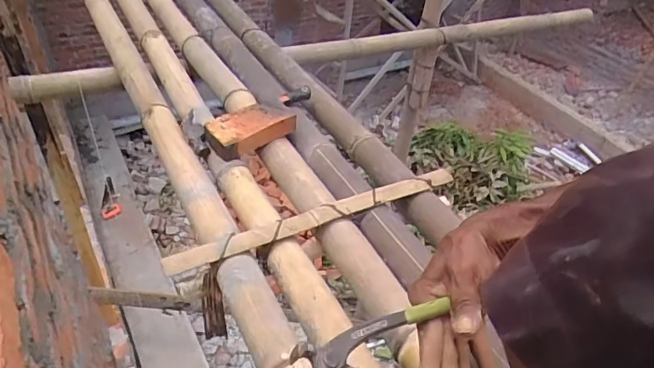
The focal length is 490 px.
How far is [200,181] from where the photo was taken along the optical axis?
816 millimetres

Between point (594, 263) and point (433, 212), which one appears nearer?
point (594, 263)

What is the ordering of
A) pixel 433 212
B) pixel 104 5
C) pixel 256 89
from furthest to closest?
pixel 104 5 → pixel 256 89 → pixel 433 212

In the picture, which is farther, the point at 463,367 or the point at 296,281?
the point at 296,281

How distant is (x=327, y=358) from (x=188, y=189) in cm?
50.6

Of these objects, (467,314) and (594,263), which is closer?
(594,263)

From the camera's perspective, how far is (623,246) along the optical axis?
15.8 centimetres

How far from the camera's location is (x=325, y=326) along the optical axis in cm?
63.5

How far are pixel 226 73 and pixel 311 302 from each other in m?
0.693

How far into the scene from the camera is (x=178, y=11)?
1474mm

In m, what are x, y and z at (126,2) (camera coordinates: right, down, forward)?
(-0.634, -0.574, 1.549)

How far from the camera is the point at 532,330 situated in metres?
0.174

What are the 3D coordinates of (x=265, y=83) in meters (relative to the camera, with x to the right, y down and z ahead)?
(-0.150, -0.244, 1.187)

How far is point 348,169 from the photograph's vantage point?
89.5 cm

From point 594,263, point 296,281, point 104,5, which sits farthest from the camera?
point 104,5

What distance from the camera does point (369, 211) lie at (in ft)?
2.560

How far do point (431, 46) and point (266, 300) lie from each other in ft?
4.487

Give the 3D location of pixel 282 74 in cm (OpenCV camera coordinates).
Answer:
(-11.2, -27.5, 122.1)

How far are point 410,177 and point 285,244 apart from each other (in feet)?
0.865

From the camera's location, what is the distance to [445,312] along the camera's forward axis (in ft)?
1.409

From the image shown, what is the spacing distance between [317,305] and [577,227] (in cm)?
51.0

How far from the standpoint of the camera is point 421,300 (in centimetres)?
43.8

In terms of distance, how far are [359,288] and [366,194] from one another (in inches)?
7.06
